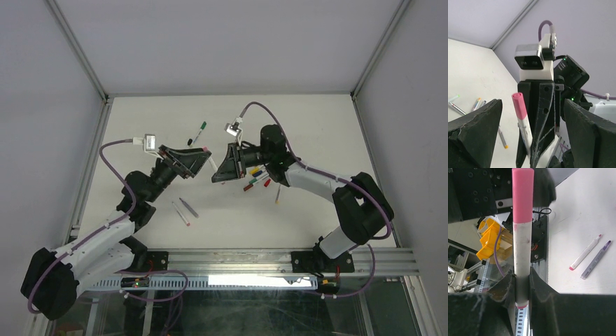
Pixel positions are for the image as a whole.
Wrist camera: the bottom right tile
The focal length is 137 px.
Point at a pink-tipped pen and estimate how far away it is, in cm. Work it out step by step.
Pixel: (585, 253)
Edges: (570, 269), (601, 234)
Span in the image = sqrt((601 - 570)^2 + (269 - 234)^2) = 47 px
True span: about 11.1 cm
Depth = focal length * true span / span in the image = 137 * 11.1 / 47 = 32.4 cm
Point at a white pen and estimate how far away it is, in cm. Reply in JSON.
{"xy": [522, 248], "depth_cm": 9.9}
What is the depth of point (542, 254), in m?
0.463
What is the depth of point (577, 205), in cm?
43.2
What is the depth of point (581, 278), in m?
0.313
